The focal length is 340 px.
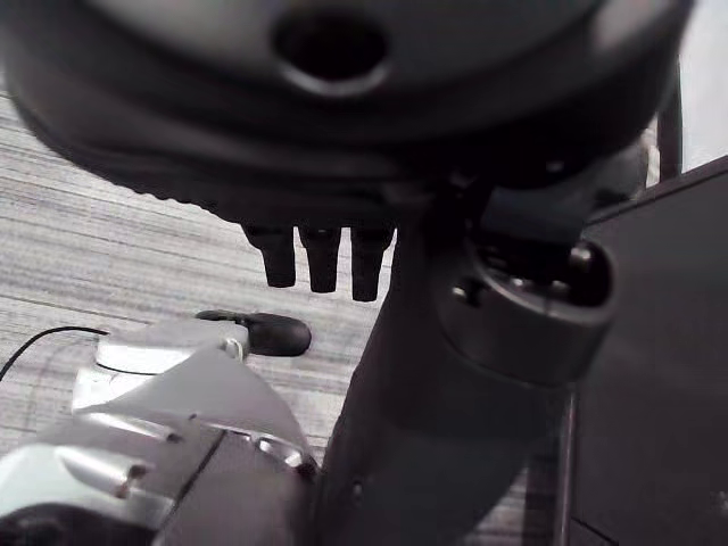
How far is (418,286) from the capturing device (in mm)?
62

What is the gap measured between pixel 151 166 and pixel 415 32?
48mm

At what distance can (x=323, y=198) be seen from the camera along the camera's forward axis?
6.3 centimetres

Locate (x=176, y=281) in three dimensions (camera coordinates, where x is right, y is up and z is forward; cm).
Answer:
(-32.7, 0.6, 60.1)

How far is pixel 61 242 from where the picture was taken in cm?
57.0

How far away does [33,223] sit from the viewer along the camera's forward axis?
56.3 cm

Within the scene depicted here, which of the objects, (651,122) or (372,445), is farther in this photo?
(372,445)

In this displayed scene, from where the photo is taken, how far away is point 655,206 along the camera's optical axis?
41.6cm

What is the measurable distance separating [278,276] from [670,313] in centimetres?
43.6

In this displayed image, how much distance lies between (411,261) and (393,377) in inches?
0.97

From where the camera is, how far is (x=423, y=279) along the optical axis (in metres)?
0.061

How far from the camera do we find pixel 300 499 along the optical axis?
116 millimetres

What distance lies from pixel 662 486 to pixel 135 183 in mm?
501

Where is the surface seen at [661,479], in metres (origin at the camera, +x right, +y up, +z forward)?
(0.303, -0.199, 0.352)

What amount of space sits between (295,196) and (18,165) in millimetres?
776

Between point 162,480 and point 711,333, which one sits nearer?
point 162,480

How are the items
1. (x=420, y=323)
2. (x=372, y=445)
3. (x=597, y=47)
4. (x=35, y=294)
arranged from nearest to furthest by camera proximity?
(x=597, y=47) → (x=420, y=323) → (x=372, y=445) → (x=35, y=294)

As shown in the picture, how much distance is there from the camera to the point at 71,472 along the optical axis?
0.084 metres

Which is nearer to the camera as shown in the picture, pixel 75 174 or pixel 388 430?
pixel 388 430

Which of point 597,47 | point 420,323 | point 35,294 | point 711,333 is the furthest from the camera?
point 35,294

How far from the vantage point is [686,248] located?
37.2 cm

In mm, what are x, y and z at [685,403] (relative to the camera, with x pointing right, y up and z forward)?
(321, -118, 345)

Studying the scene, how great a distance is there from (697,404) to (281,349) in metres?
0.527
